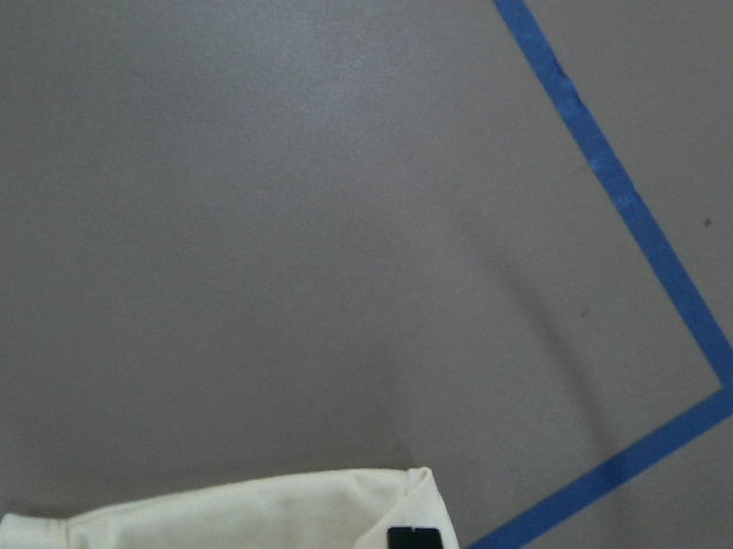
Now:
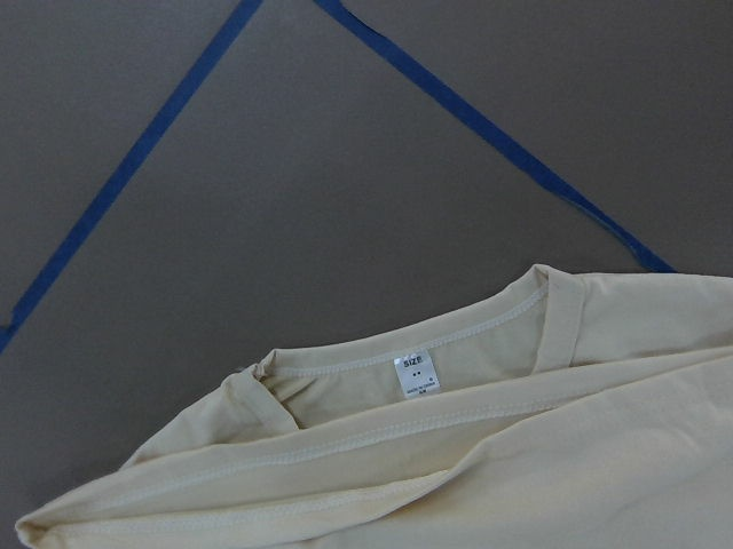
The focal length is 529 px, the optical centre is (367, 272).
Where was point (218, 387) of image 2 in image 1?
out of view
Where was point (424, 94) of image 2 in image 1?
out of view
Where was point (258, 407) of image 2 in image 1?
out of view
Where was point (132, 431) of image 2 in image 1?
out of view
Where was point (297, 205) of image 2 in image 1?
out of view
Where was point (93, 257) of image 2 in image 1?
out of view
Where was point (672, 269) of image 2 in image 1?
out of view
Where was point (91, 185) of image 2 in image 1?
out of view
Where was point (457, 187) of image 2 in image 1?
out of view
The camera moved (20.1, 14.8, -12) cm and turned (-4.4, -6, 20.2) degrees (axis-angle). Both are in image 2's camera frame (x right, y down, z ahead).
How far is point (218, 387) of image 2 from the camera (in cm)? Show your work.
Same point in image 1: out of view, so can't triangulate
Depth by eye ≈ 30.7 cm
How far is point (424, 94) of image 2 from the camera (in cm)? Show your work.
Same point in image 1: out of view, so can't triangulate
Depth by eye ≈ 29.1 cm
